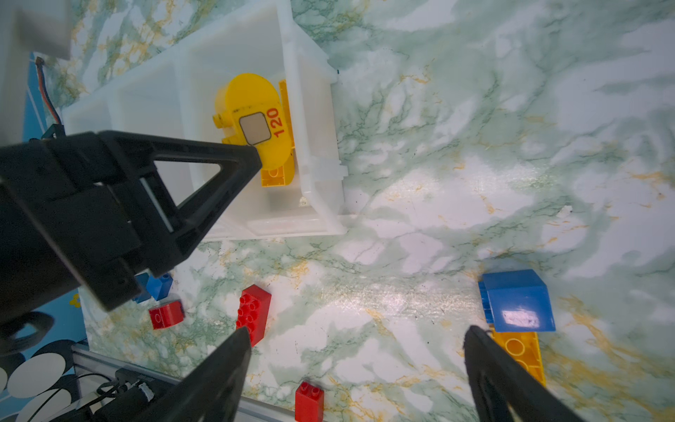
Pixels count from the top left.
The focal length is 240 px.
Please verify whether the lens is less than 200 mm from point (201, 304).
no
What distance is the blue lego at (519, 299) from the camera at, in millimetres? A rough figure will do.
I'd say 172 mm.
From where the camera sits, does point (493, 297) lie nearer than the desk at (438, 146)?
yes
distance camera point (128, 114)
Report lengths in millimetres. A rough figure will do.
Point (128, 114) sits about 259 mm away.
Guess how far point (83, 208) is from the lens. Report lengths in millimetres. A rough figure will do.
Estimated at 94 mm.
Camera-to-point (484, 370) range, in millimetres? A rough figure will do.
Somewhere near 79 mm.
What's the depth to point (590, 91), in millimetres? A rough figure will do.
Maybe 169 mm.
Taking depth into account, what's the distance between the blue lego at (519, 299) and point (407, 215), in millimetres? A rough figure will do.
Close to 104 mm.
